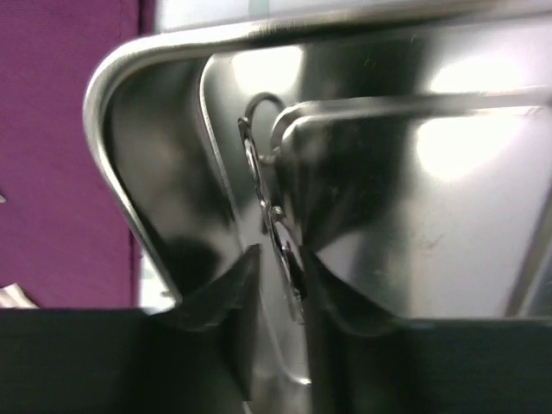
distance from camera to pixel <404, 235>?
0.129 meters
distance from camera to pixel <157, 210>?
0.112 meters
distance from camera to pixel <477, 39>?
0.087 meters
